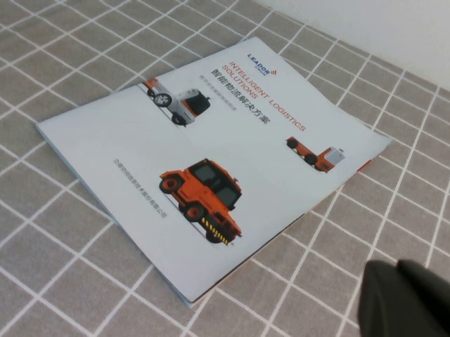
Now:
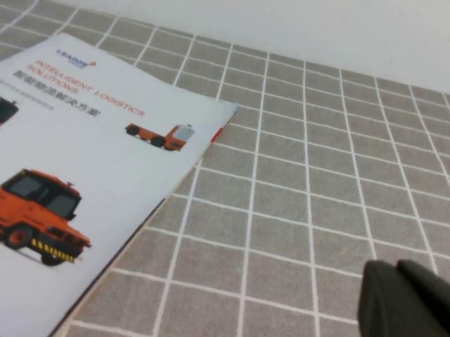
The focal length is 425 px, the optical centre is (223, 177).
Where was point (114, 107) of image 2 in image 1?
[282, 117]
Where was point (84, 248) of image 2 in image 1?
[236, 236]
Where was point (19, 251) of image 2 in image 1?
[192, 224]
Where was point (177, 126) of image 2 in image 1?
[330, 148]
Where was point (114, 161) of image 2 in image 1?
[271, 168]
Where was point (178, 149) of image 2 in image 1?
[326, 171]
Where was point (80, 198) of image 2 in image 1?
[240, 194]
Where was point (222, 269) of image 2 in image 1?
[335, 288]
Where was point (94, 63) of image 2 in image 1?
[275, 72]
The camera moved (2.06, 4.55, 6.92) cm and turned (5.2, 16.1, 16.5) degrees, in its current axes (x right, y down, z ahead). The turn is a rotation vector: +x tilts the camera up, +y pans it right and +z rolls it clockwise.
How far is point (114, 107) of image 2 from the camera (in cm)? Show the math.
Match in image 1: (282, 117)
Lens distortion: small
Without the rotation = (282, 117) rotated by (-5.2, -16.1, -16.5) degrees = (149, 158)
Shift in y = 158 − 107 = 51 px
Pixels from centre = 158 − 177 = -19 px
Depth = (focal length × move down − pixels from centre × move ahead) / shift = (425 × 4.55 − (-19) × 6.92) / 51 = (1933.75 − (-131.48)) / 51 = 2065.23 / 51 = 40.5 cm
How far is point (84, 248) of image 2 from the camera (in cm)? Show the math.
Match in image 1: (236, 236)
Lens distortion: small
Without the rotation = (236, 236) rotated by (-5.2, -16.1, -16.5) degrees = (138, 289)
Shift in x = 138 − 84 = 54 px
Pixels from centre = 138 − 223 = -85 px
Depth = (focal length × move right − pixels from centre × move ahead) / shift = (425 × 2.06 − (-85) × 6.92) / 54 = (875.5 − (-588.2)) / 54 = 1463.7 / 54 = 27.1 cm
